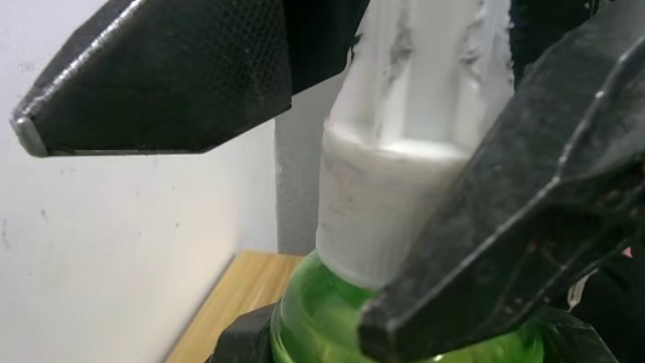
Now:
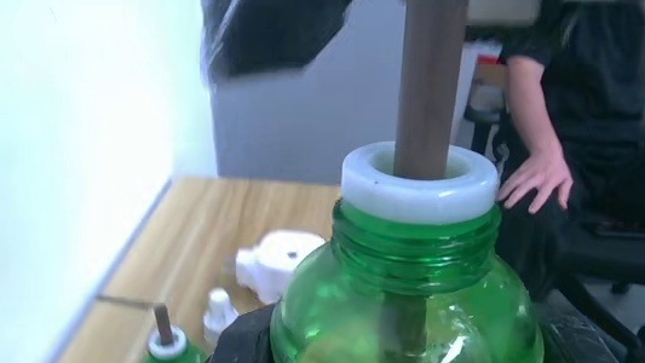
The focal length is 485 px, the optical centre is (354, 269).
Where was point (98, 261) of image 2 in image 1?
[164, 334]
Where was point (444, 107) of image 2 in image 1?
moved
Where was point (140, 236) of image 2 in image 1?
[203, 309]
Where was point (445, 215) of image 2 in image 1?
moved
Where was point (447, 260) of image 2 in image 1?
moved
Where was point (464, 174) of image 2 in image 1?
moved
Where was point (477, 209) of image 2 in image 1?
moved
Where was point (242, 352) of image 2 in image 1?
on the gripper
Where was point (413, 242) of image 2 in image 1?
moved
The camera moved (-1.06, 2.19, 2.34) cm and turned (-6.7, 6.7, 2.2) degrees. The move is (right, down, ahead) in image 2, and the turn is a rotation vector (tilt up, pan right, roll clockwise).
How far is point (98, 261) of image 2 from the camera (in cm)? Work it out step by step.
Same point in image 1: (164, 334)
Lens distortion: small
With the camera's turn undone = (164, 334) rotated by (6.7, -6.7, -2.2) degrees = (99, 287)
Shift in y = 287 − 261 = 26 px
Pixels from centre = 287 − 269 = 18 px
Depth = (focal length × move down − pixels from centre × move ahead) / shift = (485 × 2.19 − 18 × 2.34) / 26 = (1062.15 − 42.12) / 26 = 1020.03 / 26 = 39.2 cm
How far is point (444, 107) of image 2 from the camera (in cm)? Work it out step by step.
Same point in image 1: it moved, so can't triangulate
Depth ≈ 6.3 cm
